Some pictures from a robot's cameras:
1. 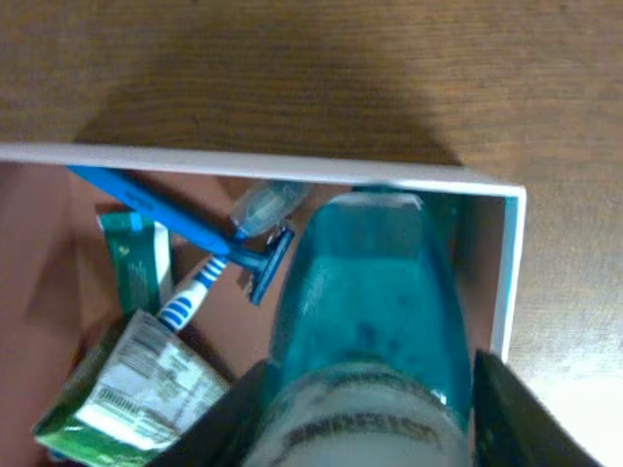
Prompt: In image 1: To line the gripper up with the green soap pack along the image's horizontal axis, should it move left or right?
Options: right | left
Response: left

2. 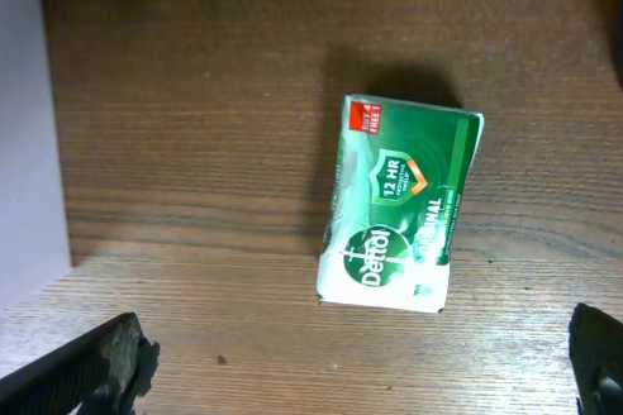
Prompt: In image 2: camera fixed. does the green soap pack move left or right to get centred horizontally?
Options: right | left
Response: left

